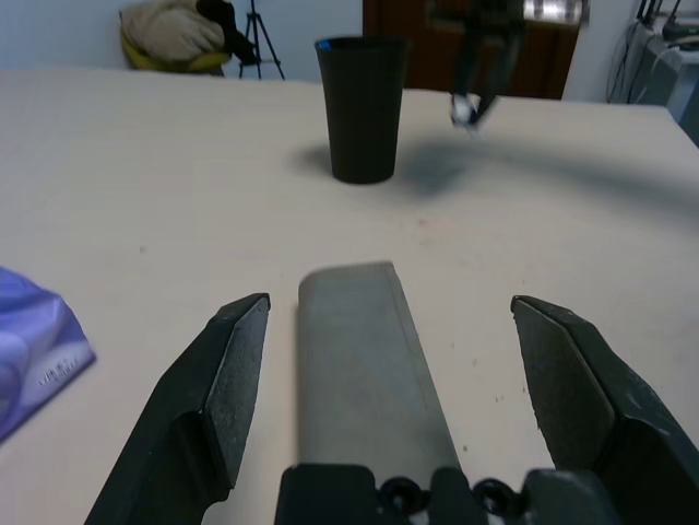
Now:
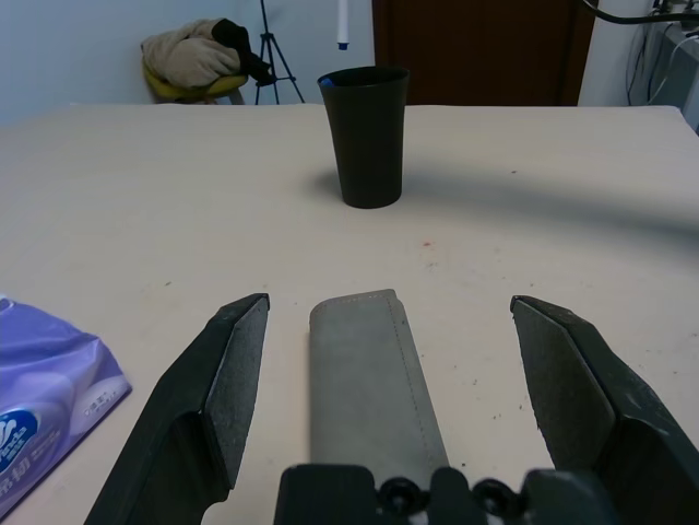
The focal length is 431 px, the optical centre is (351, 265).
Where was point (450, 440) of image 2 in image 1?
[450, 421]
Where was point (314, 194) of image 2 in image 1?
[303, 168]
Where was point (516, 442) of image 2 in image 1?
[520, 425]
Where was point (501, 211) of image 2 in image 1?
[497, 194]
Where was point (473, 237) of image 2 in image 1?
[469, 218]
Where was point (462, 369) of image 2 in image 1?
[461, 348]
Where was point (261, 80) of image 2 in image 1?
[245, 60]
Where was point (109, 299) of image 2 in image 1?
[75, 263]
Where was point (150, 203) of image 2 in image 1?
[124, 168]
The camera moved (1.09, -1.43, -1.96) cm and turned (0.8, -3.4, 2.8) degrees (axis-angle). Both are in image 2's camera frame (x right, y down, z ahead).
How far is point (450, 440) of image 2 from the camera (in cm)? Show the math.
In image 1: (450, 421)
Lens distortion: small
Corrected for the turn = (450, 421) rotated by (-0.8, 3.4, -2.8) degrees = (486, 425)
Shift in x = 486 - 450 = 36 px
Pixels from centre = 486 - 351 = 135 px
Depth = (focal length * move right - pixels from centre * move ahead) / shift = (431 * 1.09 - 135 * (-1.96)) / 36 = (469.79 - (-264.6)) / 36 = 734.39 / 36 = 20.4 cm
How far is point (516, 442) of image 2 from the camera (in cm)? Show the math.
In image 1: (520, 425)
Lens distortion: small
Corrected for the turn = (520, 425) rotated by (-0.8, 3.4, -2.8) degrees = (559, 427)
Shift in x = 559 - 516 = 43 px
Pixels from centre = 559 - 351 = 208 px
Depth = (focal length * move right - pixels from centre * move ahead) / shift = (431 * 1.09 - 208 * (-1.96)) / 43 = (469.79 - (-407.68)) / 43 = 877.47 / 43 = 20.4 cm
